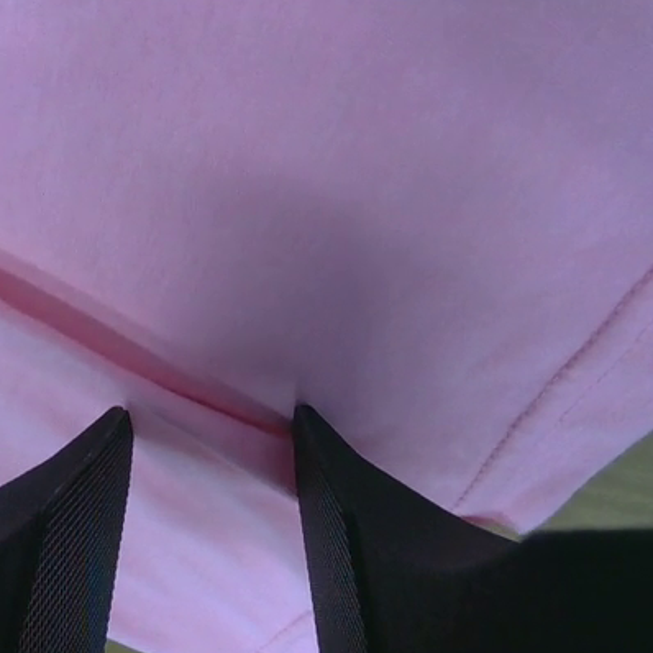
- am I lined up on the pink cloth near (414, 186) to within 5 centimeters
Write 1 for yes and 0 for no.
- 0
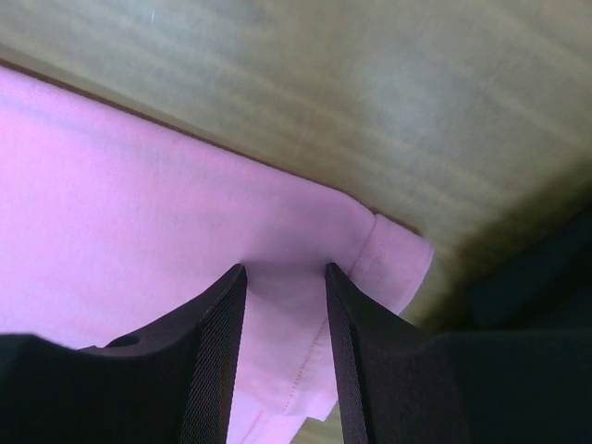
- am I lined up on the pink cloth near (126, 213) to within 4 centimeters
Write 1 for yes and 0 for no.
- 0
